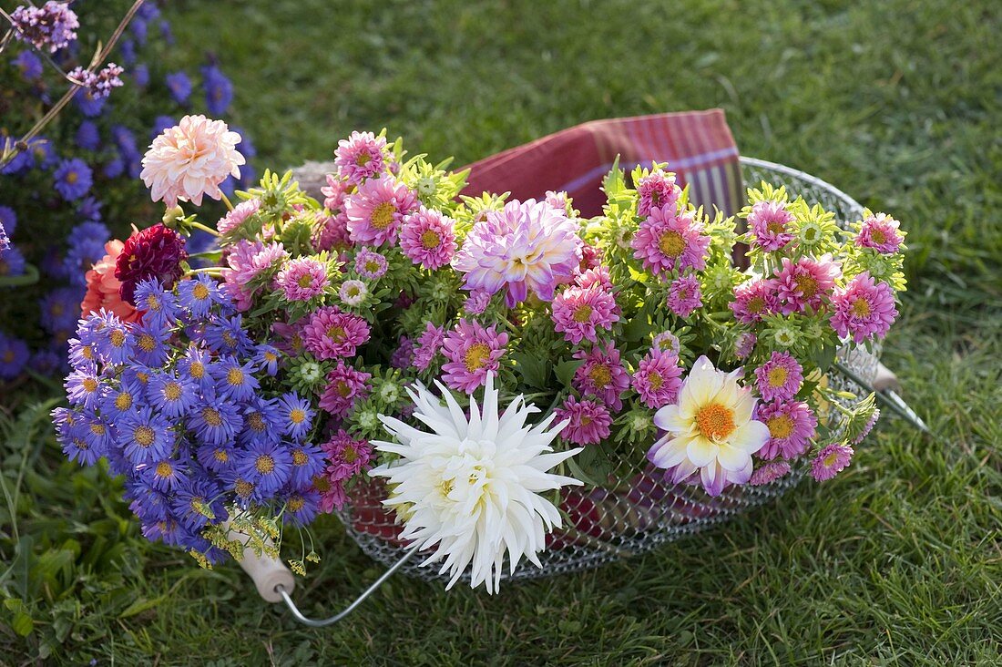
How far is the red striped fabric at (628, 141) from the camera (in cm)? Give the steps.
Opposite edges: (469, 166), (739, 162)
Actual span ≈ 21.8 cm
Span in pixels = √((739 − 469)² + (166 − 162)²) = 270 px
Focal length ≈ 2550 px
Distance from the camera = focal length × actual span ÷ span in pixels = 2550 × 21.8 ÷ 270 = 205.9 cm
